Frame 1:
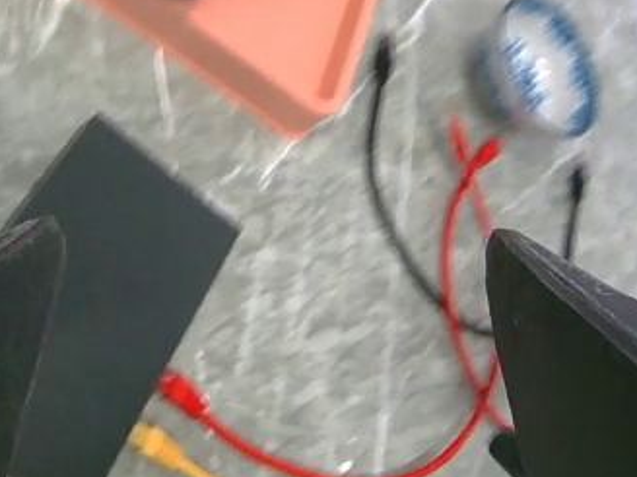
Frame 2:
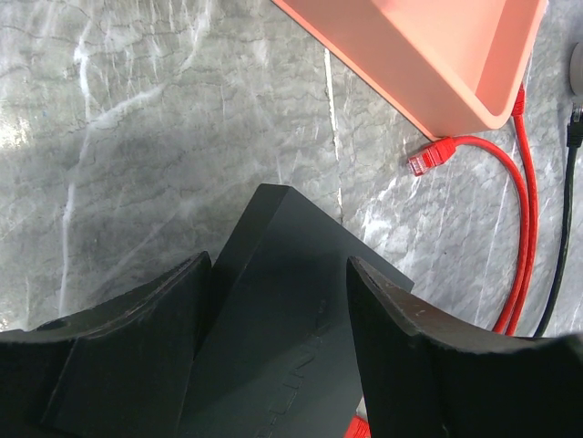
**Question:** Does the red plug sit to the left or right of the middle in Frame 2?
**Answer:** Right

